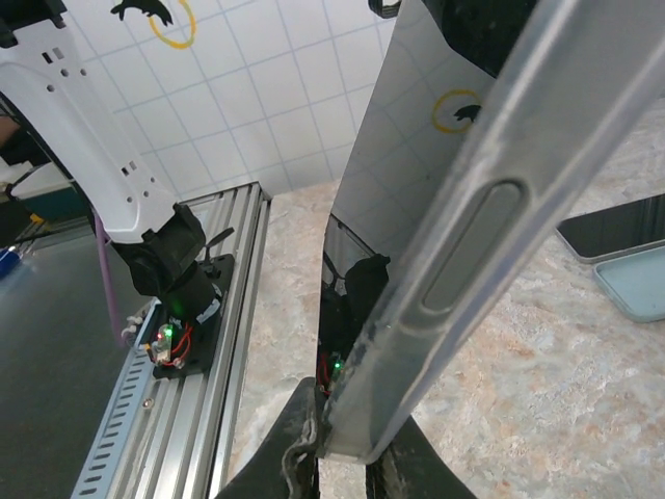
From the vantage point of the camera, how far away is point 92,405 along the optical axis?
1.512 ft

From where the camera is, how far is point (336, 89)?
2.198 ft

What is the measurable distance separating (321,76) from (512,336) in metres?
0.492

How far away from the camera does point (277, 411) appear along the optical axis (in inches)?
15.39

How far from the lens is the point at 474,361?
0.375 meters

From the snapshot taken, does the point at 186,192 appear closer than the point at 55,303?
No

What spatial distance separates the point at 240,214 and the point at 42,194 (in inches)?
20.21

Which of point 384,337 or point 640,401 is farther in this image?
point 640,401

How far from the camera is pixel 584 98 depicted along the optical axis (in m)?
0.039

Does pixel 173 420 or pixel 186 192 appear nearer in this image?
pixel 173 420

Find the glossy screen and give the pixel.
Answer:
[384, 208]

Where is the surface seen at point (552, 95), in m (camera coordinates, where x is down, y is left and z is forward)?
(-0.015, -0.021, 0.039)

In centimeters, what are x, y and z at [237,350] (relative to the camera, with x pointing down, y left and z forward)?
(11.5, 11.3, 46.5)

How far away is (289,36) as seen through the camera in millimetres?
618

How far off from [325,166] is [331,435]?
0.709 m

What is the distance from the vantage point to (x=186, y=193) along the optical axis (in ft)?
2.559

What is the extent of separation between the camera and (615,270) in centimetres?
40.5

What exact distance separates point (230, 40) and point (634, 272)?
0.612 metres
